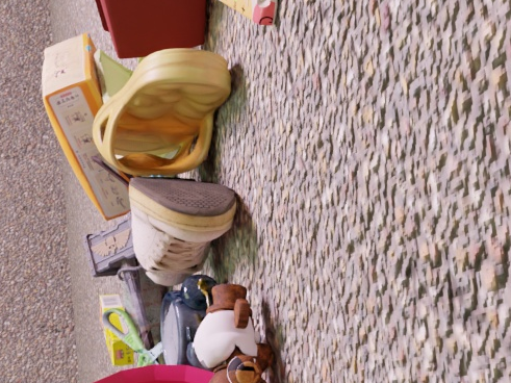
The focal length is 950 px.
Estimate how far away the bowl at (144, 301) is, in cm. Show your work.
Edge pixels: (126, 264), (151, 347)
Physical size across the view ≈ 11.4 cm
Size in pixels = √((151 - 126)² + (347 - 264)²) = 87 px
Depth = focal length × physical size / size in pixels = 950 × 11.4 / 87 = 124.5 cm
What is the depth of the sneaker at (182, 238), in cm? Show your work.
Edge pixels: (130, 208), (237, 208)
Physical size across the view ≈ 9.9 cm
Size in pixels = 237 - 130 = 107 px
Depth = focal length × physical size / size in pixels = 950 × 9.9 / 107 = 87.9 cm
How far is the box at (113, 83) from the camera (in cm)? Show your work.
Edge pixels: (101, 50), (162, 157)
Physical size across the view ≈ 14.6 cm
Size in pixels = √((162 - 101)² + (157 - 50)²) = 123 px
Depth = focal length × physical size / size in pixels = 950 × 14.6 / 123 = 112.8 cm
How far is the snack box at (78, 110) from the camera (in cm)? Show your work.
Edge pixels: (66, 39), (105, 220)
Physical size across the view ≈ 23.7 cm
Size in pixels = √((105 - 66)² + (220 - 39)²) = 185 px
Depth = focal length × physical size / size in pixels = 950 × 23.7 / 185 = 121.7 cm
